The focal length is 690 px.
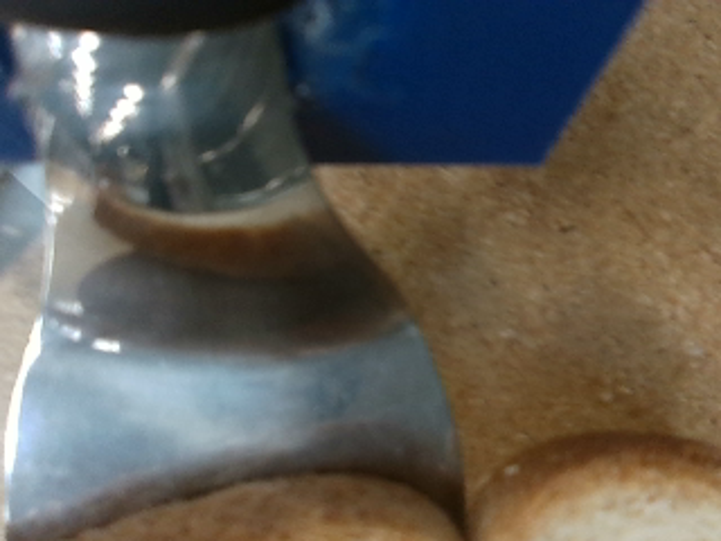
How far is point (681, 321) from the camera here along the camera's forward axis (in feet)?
0.45

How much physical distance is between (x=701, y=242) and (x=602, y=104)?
3.3 centimetres

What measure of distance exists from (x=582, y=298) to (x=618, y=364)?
0.01 m

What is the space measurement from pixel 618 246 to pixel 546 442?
0.04 meters

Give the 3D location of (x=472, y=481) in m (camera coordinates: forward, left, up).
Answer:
(0.134, -0.020, -0.041)

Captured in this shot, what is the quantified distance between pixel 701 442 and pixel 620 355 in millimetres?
24

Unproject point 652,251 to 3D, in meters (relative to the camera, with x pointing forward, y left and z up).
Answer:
(0.136, -0.055, 0.003)

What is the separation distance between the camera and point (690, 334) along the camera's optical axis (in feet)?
0.45

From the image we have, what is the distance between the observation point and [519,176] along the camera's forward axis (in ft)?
0.45

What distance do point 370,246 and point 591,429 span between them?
0.187 ft

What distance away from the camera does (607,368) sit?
0.14 meters

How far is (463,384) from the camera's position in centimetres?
13.8

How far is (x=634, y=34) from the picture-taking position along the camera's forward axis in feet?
0.44

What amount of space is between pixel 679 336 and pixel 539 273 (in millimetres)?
30

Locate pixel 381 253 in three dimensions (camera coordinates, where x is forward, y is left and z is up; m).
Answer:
(0.137, -0.002, 0.003)

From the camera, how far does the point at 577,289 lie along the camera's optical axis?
0.14 m

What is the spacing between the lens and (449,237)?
137 millimetres

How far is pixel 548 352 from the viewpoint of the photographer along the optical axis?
138 millimetres
